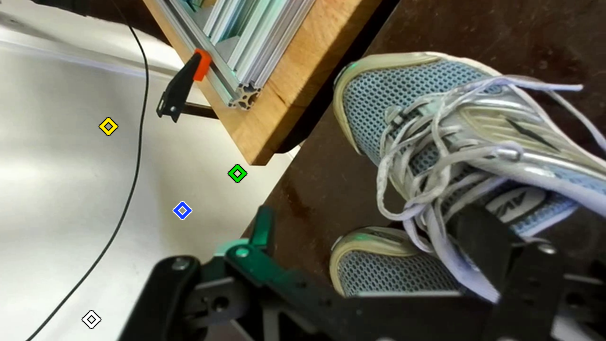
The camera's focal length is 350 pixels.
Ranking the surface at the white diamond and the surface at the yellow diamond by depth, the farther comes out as the surface at the yellow diamond.
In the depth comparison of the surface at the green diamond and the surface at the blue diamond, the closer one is the surface at the blue diamond.
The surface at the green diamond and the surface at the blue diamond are 27.4 cm apart.
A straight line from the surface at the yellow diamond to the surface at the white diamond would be 54.0 cm long.
